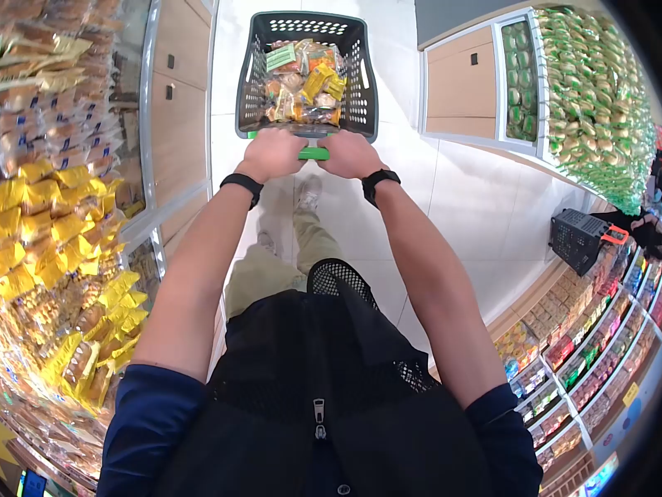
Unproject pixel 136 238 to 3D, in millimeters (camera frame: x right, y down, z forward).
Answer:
(-506, -25, 524)

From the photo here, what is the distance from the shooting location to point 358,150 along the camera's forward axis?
0.411 meters

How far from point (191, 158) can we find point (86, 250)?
66.4 centimetres

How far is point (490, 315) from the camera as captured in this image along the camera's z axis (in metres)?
1.801

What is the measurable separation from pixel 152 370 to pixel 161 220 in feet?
2.078

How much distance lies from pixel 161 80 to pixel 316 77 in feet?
1.803

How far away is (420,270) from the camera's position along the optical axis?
305mm

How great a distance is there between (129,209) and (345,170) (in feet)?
1.752

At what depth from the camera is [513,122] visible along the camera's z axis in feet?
1.884

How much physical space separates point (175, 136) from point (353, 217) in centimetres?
83.0

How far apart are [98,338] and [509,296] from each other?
8.128ft

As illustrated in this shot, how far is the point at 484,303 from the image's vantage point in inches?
67.38

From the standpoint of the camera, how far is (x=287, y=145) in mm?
393

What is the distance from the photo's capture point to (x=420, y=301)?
300mm

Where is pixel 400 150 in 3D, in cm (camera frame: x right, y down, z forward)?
(37.7, -50.9, 124.6)

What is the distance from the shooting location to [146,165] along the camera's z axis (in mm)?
534

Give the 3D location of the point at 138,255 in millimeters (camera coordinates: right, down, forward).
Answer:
(-513, 22, 544)

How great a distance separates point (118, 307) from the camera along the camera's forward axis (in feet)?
1.312
